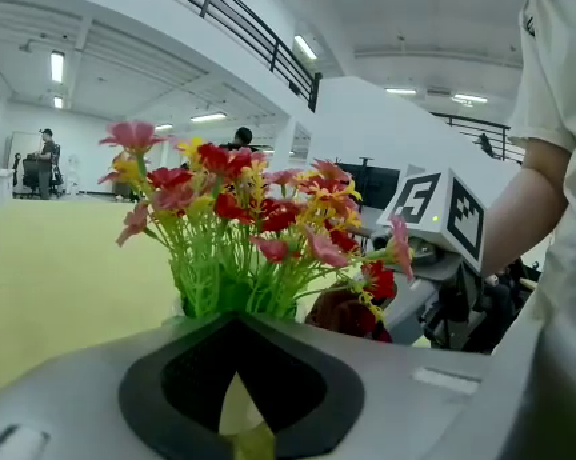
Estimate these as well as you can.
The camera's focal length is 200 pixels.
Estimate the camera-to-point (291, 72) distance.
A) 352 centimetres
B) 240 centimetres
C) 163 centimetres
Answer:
A
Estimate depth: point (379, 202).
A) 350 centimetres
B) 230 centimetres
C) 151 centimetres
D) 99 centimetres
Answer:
A
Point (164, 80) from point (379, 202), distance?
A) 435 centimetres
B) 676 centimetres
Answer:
A
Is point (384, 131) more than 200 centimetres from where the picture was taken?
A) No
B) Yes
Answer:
B
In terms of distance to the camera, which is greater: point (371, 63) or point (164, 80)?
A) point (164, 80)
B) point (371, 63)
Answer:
B
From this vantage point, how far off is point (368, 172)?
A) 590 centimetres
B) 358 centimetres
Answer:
B
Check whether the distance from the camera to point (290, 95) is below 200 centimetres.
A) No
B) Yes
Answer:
A
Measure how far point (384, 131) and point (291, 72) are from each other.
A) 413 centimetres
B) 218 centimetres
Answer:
B
